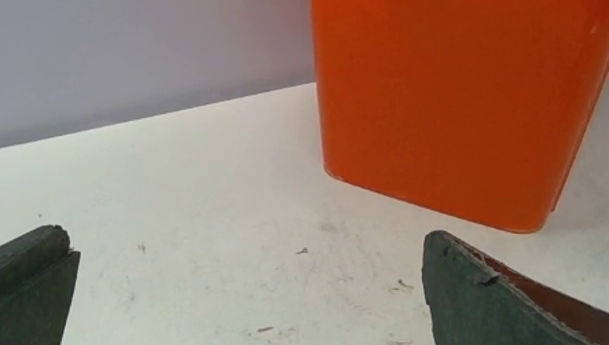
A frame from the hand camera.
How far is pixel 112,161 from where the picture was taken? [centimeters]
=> about 66.9 cm
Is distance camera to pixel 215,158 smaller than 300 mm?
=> no
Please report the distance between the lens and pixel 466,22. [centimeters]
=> about 45.4 cm
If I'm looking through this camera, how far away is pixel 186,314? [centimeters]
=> about 50.3 cm
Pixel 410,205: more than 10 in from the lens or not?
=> yes
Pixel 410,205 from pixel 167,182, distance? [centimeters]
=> about 25.7 cm
